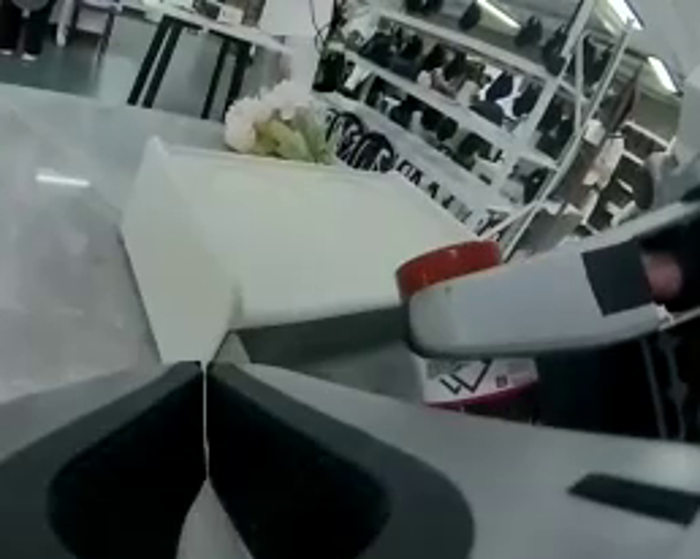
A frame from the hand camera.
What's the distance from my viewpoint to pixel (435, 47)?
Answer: Roughly 3.02 metres.
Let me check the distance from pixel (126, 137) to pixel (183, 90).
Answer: Roughly 2.83 metres.
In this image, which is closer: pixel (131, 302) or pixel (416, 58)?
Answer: Pixel (131, 302).
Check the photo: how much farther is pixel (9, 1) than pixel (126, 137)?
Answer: Roughly 1.24 metres.
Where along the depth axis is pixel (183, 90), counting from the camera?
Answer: Roughly 2.69 metres.
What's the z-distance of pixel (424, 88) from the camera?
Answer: Roughly 2.79 metres.
